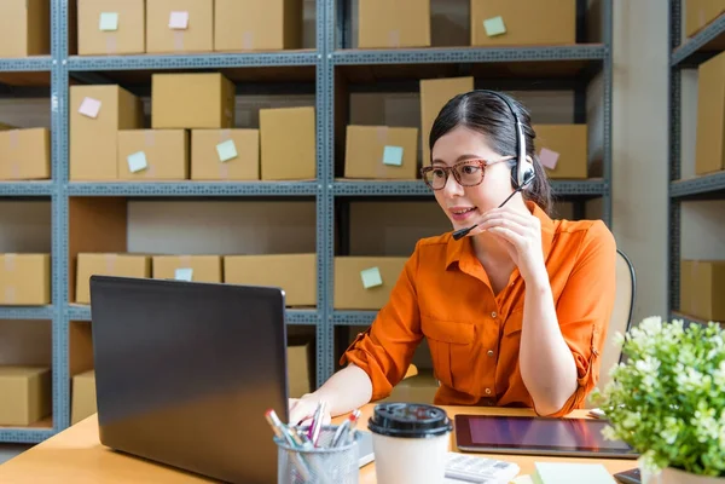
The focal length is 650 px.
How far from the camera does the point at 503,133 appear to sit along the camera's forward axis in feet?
4.33

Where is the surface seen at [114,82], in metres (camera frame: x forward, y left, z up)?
(2.74, 1.05, 0.67)

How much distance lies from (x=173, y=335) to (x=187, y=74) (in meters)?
1.77

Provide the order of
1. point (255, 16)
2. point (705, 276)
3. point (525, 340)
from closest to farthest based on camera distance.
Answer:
point (525, 340)
point (705, 276)
point (255, 16)

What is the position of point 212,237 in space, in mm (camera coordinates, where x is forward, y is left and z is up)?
(2820, 653, 18)

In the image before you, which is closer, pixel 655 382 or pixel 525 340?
pixel 655 382

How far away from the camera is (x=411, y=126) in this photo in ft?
8.91

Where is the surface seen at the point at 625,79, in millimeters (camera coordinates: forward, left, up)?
(2490, -1007, 623)

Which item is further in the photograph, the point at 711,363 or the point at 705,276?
the point at 705,276

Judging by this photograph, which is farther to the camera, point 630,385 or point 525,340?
point 525,340

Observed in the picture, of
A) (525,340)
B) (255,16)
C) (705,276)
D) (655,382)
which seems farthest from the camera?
(255,16)

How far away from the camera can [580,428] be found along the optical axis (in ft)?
3.32

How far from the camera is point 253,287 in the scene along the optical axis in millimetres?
718

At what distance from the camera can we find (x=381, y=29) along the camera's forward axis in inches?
89.8

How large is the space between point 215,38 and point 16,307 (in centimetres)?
126

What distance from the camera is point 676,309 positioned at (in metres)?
2.22

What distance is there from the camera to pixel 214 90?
93.4 inches

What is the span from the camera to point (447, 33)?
2686 mm

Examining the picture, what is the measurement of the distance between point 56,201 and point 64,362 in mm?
610

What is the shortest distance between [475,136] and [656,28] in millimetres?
1576

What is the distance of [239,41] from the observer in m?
2.35

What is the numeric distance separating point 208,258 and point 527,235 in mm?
1476

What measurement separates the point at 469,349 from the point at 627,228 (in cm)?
141
